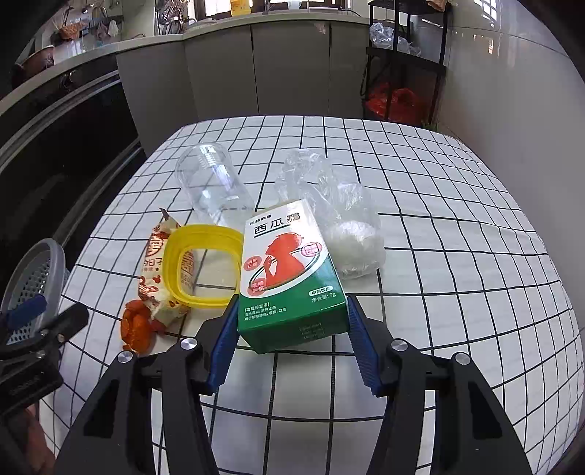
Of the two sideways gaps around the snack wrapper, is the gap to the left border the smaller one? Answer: yes
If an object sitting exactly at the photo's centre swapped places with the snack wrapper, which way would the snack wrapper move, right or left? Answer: right
